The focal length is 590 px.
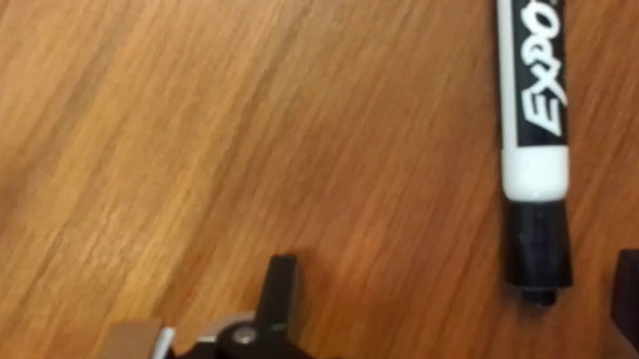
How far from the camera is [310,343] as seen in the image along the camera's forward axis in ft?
0.529

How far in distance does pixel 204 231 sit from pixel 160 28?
2.19 inches

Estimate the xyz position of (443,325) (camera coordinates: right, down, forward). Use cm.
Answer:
(3.5, 4.1, 16.1)

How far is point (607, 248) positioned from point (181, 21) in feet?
0.434

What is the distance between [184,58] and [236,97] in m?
0.017

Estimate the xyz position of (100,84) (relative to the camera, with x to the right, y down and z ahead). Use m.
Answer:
(-0.058, -0.025, 0.162)

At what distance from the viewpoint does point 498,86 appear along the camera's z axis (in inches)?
6.31

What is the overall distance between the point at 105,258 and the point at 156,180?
0.025m

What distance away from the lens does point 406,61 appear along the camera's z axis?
0.525ft

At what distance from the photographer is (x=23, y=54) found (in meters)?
0.162

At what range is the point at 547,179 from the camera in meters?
0.148

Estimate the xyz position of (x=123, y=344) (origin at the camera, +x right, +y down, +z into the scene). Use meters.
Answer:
(-0.036, 0.031, 0.109)

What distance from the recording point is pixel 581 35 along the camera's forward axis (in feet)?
0.520

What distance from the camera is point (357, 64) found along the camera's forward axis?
6.31 inches

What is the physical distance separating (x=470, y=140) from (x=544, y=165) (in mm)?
21

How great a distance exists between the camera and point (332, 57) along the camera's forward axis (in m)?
0.160

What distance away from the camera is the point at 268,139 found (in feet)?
0.528

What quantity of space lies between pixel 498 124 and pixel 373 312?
0.205 ft
